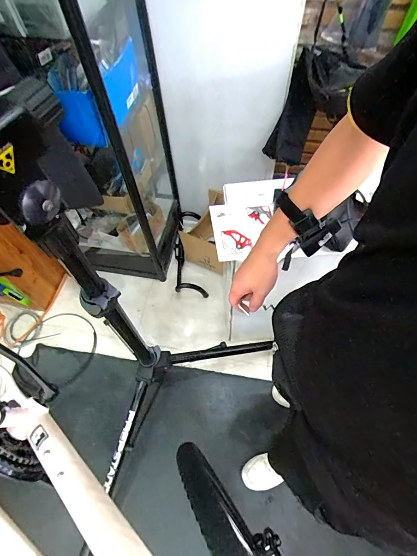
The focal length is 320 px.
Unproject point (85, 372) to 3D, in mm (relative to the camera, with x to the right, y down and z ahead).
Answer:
(-539, 414, 1389)

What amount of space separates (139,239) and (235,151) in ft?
1.969

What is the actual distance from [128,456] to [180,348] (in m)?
0.456

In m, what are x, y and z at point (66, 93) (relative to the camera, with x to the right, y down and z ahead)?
(-0.344, -0.445, 0.765)

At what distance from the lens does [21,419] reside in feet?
1.958

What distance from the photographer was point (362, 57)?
3.416 ft

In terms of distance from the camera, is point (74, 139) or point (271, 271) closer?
point (271, 271)

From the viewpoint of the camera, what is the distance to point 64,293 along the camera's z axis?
1.511 m

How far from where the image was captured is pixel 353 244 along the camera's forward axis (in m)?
0.796

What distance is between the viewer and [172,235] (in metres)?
1.547

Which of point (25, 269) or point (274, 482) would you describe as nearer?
point (274, 482)

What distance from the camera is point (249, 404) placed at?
1.295m

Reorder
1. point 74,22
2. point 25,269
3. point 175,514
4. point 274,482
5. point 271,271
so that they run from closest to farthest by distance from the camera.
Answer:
point 271,271, point 74,22, point 274,482, point 175,514, point 25,269

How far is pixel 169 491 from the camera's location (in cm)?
124.5

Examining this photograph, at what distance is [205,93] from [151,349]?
99.9 centimetres

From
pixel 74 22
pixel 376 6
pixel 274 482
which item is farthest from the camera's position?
pixel 274 482

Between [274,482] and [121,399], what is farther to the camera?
[121,399]

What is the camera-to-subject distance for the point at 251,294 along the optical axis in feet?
1.837

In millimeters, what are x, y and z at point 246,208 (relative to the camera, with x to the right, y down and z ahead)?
(107, -195, 887)

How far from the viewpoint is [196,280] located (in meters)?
1.543

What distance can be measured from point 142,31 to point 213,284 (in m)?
1.002

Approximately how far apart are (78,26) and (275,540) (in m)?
1.161

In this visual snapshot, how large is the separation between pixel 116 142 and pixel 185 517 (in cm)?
139.7
